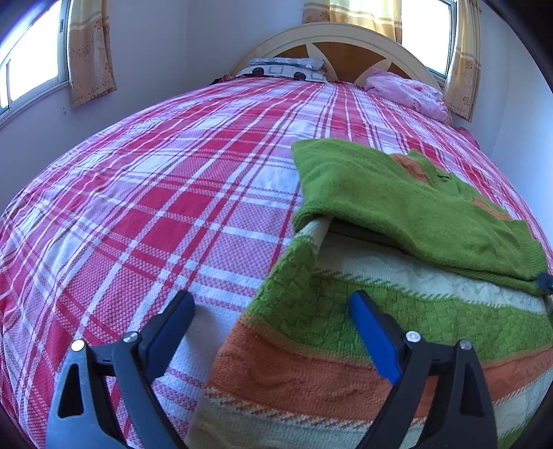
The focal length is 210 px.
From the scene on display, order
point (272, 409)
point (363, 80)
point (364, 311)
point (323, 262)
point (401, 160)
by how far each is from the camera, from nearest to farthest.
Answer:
point (272, 409) < point (364, 311) < point (323, 262) < point (401, 160) < point (363, 80)

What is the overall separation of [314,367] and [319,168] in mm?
143

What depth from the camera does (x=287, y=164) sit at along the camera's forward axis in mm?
222

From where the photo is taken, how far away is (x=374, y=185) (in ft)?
0.49

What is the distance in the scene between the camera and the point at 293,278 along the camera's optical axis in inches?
4.16

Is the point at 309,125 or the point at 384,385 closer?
the point at 384,385

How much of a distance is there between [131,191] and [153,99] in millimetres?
1639

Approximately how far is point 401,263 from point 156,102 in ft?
6.08

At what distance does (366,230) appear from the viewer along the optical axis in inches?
5.52

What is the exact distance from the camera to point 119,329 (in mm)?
93

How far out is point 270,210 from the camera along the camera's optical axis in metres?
0.17

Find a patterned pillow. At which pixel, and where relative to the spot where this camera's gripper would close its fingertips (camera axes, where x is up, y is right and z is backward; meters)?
(287, 69), offset (1.130, 0.118, -0.938)

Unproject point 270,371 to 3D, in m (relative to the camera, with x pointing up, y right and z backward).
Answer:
(-0.061, 0.000, -0.081)

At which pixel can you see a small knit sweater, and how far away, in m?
[346,345], 0.091 m

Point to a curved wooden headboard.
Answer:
(342,48)

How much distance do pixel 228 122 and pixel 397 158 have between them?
279 mm

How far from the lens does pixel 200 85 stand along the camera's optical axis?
155.8cm

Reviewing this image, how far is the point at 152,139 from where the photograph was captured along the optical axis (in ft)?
0.97

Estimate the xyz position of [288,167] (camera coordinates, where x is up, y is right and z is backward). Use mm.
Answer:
(72, 20, -216)

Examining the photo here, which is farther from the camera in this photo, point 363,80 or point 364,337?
point 363,80
